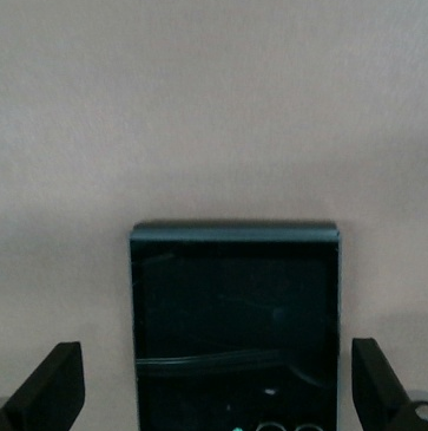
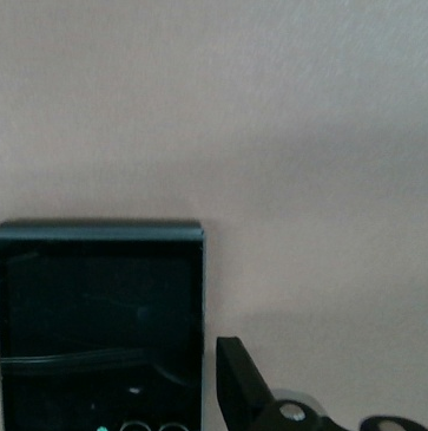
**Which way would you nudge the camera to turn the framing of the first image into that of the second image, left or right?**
right

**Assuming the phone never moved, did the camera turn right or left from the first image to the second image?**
right

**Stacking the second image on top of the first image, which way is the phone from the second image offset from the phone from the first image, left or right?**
left

